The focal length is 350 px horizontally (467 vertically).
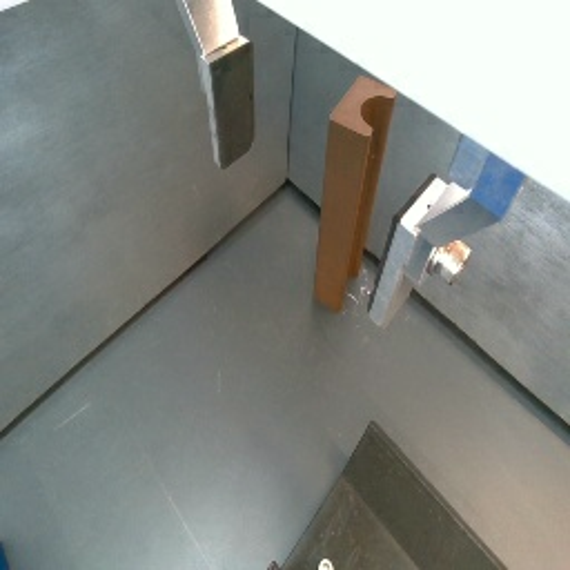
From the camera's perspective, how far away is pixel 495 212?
8.8 centimetres

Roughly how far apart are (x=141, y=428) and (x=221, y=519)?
8.8cm

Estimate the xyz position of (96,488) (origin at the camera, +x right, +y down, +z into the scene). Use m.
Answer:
(-0.140, 0.117, 0.267)

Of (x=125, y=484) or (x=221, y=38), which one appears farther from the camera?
(x=125, y=484)

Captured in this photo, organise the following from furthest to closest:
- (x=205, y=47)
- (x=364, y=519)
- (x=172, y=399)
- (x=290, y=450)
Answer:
(x=172, y=399), (x=290, y=450), (x=364, y=519), (x=205, y=47)

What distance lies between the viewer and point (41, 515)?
259 mm

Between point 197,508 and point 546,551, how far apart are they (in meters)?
0.251

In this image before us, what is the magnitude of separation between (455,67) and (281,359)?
0.262m

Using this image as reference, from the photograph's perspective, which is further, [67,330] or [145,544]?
[67,330]

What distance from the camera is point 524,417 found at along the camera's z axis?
288 mm

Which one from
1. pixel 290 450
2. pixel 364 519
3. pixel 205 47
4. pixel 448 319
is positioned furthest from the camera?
pixel 448 319

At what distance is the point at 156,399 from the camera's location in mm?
299

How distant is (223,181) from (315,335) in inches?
6.10

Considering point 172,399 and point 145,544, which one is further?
point 172,399

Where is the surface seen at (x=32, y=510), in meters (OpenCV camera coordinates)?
(-0.185, 0.126, 0.260)

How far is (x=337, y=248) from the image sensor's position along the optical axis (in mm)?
284

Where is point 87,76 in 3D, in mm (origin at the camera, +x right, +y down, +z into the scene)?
(-166, -138, 300)

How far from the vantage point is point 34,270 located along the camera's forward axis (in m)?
0.285

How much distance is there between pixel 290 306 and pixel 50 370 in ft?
0.706

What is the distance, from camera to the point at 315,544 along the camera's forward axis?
0.242 metres

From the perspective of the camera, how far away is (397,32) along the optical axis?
73 millimetres

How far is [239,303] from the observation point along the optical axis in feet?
1.124

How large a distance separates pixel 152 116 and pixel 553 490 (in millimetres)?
410
